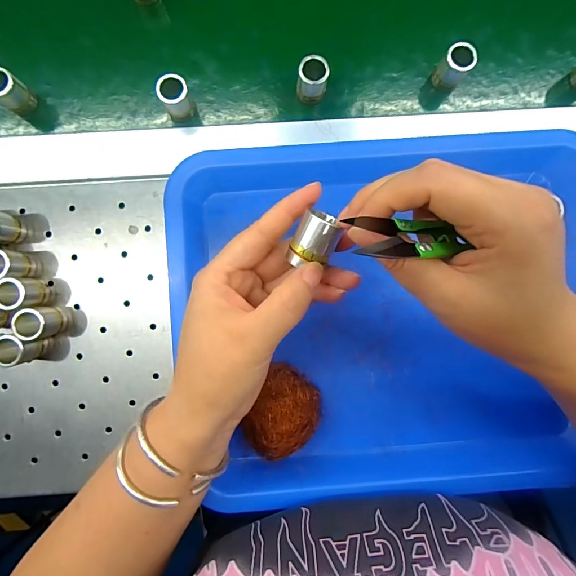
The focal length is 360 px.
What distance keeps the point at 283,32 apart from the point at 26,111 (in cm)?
22.4

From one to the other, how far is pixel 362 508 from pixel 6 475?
270mm

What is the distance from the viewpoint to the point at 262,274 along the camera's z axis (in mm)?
209

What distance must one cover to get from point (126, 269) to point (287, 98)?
0.638 ft

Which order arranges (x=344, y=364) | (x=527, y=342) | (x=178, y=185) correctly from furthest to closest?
(x=344, y=364), (x=178, y=185), (x=527, y=342)

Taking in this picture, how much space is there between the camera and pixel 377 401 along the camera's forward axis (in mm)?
282

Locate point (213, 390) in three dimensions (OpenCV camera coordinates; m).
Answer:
(-0.038, 0.052, 0.184)

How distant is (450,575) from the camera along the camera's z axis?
202mm

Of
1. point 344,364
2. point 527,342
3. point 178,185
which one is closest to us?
point 527,342

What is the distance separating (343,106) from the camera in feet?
1.005

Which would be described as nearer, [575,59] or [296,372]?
[296,372]

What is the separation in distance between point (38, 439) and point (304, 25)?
40.6 cm

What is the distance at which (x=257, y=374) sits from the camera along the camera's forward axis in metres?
0.187

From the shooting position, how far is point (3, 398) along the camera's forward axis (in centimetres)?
28.2

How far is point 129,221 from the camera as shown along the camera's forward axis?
11.21 inches

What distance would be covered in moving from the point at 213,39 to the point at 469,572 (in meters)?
0.409

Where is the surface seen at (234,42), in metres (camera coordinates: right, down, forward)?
(-0.046, -0.208, 0.295)

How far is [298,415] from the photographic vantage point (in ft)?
0.876

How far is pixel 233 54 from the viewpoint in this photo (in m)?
0.295

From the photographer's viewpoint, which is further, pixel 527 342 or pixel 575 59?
pixel 575 59

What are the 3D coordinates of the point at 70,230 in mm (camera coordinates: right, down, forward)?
(-173, -46, 283)

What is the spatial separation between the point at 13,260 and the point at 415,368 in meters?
0.311

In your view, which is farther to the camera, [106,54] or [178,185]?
[106,54]
